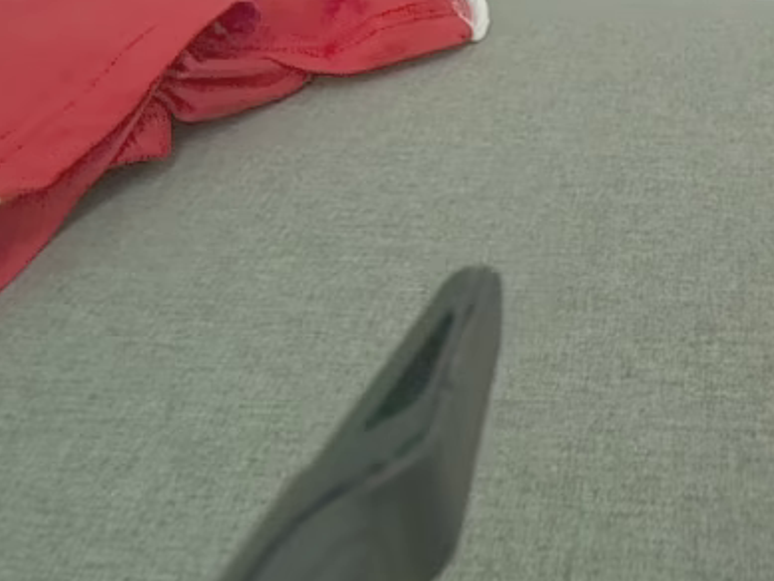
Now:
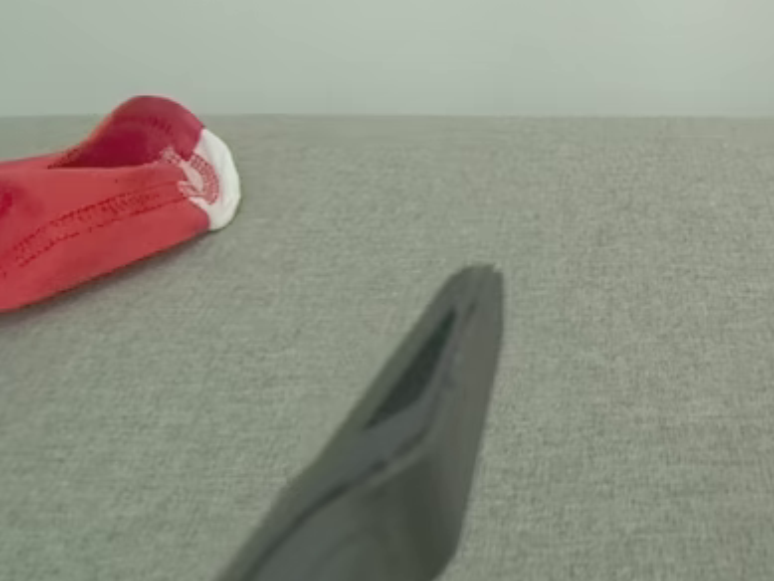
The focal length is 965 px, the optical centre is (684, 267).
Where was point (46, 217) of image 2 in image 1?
[370, 12]
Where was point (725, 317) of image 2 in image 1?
out of view
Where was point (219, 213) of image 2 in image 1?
[477, 30]
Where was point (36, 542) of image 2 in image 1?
[399, 202]
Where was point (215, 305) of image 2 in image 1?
[487, 85]
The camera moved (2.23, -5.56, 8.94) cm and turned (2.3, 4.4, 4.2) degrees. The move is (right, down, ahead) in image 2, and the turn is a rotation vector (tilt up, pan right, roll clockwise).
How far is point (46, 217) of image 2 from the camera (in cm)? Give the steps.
In image 1: (370, 12)
Lens distortion: too large to triangulate
Depth ≈ 25.1 cm
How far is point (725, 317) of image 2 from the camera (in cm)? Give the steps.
In image 1: out of view, so can't triangulate
Depth ≈ 25.1 cm
